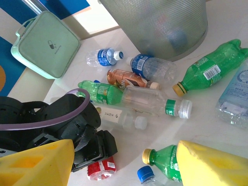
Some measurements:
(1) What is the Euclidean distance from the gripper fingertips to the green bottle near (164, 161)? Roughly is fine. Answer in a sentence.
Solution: The separation between the fingertips and the green bottle near (164, 161) measures 8 in.
